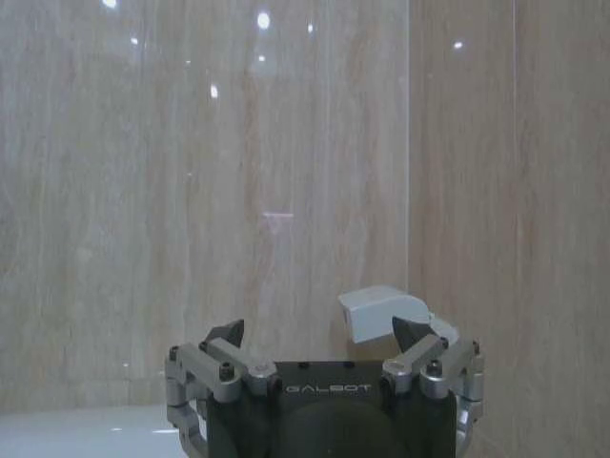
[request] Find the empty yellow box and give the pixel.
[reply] This image doesn't seem to have an empty yellow box in it.
